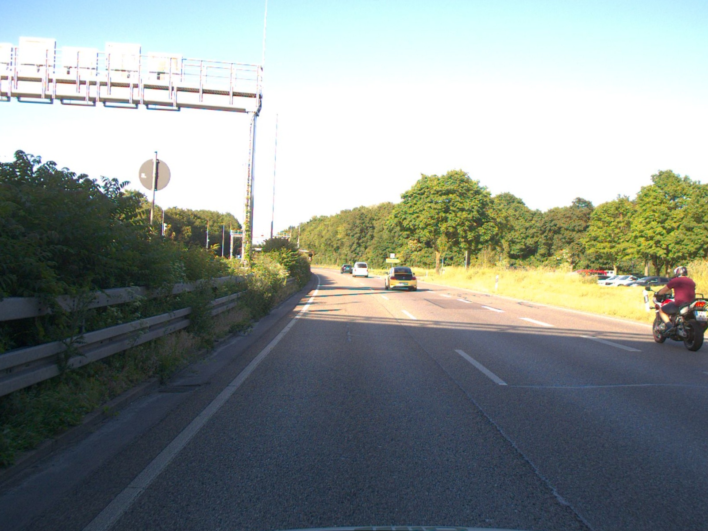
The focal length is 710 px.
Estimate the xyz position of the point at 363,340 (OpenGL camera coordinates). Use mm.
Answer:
(191, -1445, -14329)

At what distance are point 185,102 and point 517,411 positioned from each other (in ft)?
83.3

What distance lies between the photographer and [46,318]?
746 centimetres

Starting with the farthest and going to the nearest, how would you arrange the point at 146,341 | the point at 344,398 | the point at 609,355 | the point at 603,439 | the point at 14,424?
the point at 609,355 > the point at 146,341 > the point at 344,398 > the point at 603,439 > the point at 14,424

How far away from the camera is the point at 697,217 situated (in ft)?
240

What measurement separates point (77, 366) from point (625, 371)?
7.70 meters

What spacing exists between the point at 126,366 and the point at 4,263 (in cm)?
264

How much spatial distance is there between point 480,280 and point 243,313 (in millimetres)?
39986

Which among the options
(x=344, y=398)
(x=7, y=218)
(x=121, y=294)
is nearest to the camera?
(x=7, y=218)

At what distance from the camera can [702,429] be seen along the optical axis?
6711 mm

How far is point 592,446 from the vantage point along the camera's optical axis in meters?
6.09

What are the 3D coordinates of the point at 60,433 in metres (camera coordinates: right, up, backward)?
(-2.49, -1.36, -6.14)

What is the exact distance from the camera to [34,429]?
573cm

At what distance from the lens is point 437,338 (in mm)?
15071

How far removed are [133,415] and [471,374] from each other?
15.7 feet

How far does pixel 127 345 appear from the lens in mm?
8863

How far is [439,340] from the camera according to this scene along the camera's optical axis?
1468 centimetres

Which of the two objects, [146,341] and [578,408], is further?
[146,341]

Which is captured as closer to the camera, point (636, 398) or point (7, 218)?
point (7, 218)

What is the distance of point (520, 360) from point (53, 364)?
293 inches

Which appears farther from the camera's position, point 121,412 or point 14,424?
point 121,412

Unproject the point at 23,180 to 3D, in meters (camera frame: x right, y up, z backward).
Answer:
(-3.94, 0.96, -8.62)

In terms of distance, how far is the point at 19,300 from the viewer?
20.9ft
